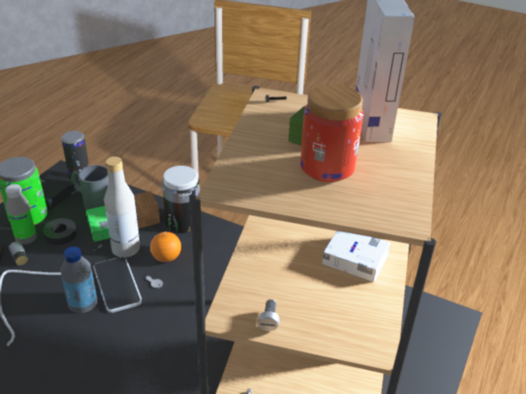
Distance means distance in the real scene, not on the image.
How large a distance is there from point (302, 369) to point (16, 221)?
682mm

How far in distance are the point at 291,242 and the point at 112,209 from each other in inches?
16.80

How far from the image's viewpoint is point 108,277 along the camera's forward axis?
130.3cm

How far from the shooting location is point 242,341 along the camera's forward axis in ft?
2.922

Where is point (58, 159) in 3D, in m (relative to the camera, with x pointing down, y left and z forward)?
(-0.190, 1.037, 3.212)

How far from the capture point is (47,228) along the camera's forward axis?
1.400 meters

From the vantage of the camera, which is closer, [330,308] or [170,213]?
[330,308]

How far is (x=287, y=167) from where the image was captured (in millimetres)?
812

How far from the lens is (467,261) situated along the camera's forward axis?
8.882 ft

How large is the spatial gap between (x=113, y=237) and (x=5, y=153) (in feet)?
7.156

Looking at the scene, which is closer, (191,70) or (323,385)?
(323,385)

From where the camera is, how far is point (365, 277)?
985 mm

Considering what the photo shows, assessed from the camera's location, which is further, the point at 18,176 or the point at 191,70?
the point at 191,70

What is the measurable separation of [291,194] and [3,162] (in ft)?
2.836

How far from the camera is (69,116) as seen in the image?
3551 millimetres

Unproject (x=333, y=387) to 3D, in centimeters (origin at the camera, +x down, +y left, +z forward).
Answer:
(33.4, -12.3, 110.5)

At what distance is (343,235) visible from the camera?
1026mm
